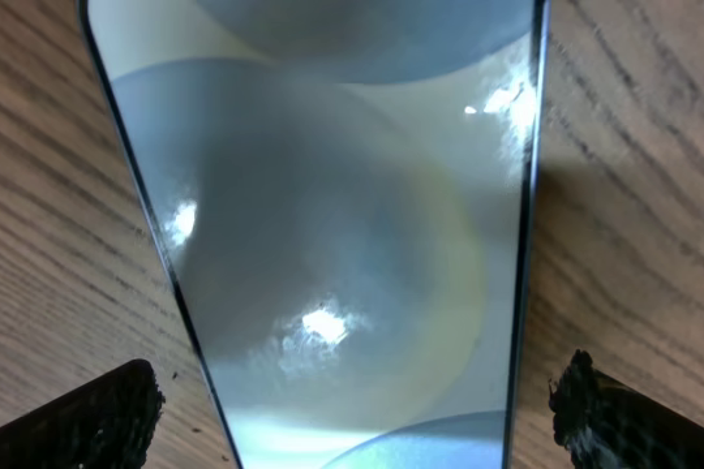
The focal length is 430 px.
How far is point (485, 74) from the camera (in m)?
0.070
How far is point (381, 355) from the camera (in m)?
0.096
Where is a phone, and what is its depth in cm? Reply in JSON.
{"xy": [327, 119], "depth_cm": 7.5}
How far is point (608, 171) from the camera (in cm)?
8.4
